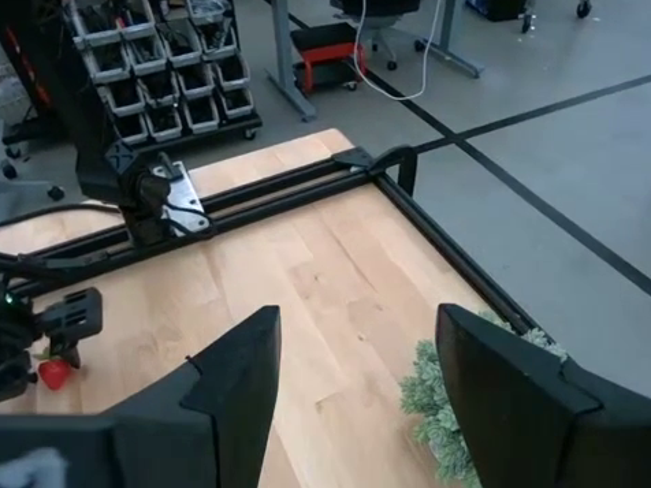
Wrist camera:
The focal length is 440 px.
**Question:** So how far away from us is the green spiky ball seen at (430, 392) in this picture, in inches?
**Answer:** 15

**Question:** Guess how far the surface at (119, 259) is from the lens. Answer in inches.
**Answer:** 25

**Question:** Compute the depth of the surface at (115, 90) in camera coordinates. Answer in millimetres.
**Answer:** 1991

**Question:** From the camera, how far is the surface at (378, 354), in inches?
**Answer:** 21

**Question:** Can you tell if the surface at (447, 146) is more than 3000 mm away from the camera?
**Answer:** No.

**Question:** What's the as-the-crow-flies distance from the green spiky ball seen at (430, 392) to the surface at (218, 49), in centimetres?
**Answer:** 207

